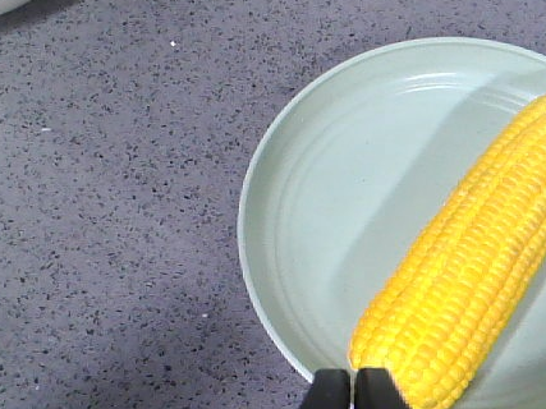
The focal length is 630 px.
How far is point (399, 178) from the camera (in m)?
0.314
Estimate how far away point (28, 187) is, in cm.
32.1
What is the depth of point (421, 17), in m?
0.359
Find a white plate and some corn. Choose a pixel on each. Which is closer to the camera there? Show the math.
White plate: pixel (356, 165), depth ≈ 31.5 cm
Corn: pixel (432, 325), depth ≈ 24.2 cm
Compare the depths: 24.2 < 31.5
Answer: corn
